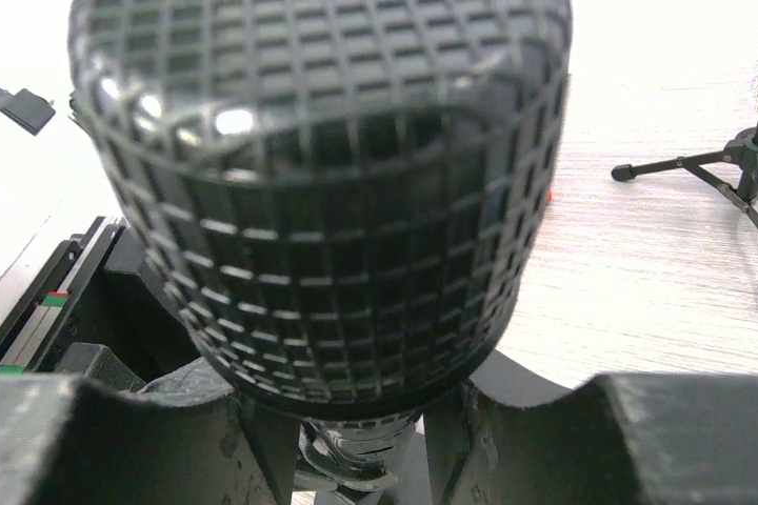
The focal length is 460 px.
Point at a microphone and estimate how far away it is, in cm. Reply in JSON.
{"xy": [326, 134], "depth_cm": 4.0}
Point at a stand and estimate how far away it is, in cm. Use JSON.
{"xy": [757, 147], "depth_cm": 34.0}
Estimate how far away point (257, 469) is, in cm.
8.3
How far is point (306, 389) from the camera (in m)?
0.07
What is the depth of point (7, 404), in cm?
3.3
